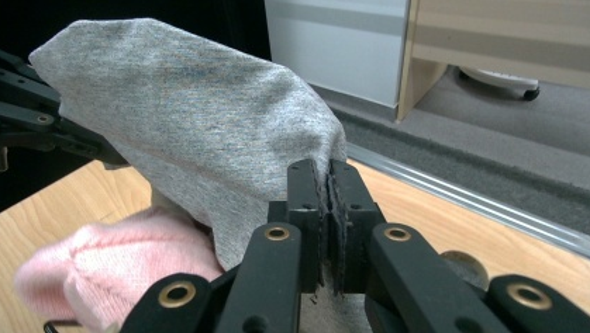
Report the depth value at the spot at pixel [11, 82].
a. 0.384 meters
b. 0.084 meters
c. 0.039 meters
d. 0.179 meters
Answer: d
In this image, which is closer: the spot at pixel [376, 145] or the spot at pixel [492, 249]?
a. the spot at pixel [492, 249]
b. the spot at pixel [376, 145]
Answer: a
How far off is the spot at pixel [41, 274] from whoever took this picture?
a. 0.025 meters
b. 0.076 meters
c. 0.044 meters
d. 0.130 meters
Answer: d
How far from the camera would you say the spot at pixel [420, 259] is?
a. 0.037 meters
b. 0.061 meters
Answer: b
